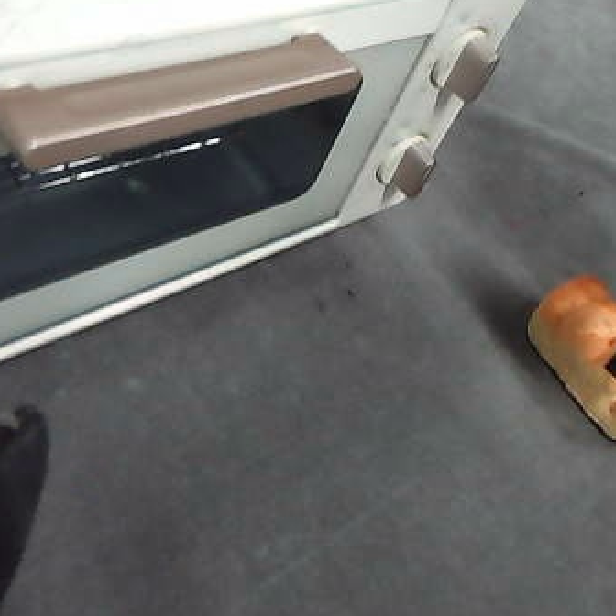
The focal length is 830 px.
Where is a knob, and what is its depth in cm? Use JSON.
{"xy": [409, 164], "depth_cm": 46.7}
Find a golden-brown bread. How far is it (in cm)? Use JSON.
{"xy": [580, 323], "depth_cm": 50.1}
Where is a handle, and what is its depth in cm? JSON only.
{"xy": [63, 123], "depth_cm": 24.4}
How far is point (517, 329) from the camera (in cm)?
53.4
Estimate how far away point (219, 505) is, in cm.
38.7
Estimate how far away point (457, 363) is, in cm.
49.7
